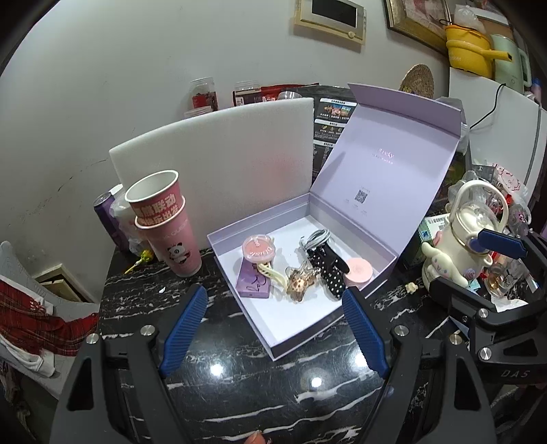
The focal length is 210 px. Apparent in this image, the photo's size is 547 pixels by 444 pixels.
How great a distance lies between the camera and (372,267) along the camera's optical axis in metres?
0.33

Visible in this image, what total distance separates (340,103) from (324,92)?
1.92 inches

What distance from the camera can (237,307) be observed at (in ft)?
1.00

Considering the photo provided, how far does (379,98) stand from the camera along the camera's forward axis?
0.948ft

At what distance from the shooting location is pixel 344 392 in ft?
0.63

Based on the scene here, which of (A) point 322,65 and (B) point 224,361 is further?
(A) point 322,65

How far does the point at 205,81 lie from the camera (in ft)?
1.23

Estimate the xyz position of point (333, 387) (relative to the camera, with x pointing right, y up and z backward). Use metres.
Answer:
(0.076, -0.195, -0.200)

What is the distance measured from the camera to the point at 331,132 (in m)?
0.40

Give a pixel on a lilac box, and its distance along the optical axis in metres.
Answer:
(294, 336), 0.214 metres

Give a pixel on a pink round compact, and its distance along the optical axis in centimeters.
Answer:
[259, 246], 32.5 centimeters

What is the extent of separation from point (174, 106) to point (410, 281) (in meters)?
0.64

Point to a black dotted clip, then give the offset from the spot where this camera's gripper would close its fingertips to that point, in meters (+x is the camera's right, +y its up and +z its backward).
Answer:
(326,270), offset (0.081, -0.024, -0.175)

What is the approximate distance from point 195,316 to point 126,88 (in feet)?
1.87

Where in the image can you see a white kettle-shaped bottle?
(471, 225)

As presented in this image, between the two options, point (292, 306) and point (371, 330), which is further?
point (292, 306)

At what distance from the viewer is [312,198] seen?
1.365 feet

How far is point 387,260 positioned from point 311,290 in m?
0.13

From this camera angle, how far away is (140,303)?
12.30 inches

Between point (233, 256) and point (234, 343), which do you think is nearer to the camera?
point (234, 343)

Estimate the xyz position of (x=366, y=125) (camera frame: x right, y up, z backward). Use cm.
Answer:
(17.9, 20.2, -33.5)

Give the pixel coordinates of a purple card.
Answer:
(254,282)

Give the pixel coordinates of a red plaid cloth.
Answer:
[37, 324]
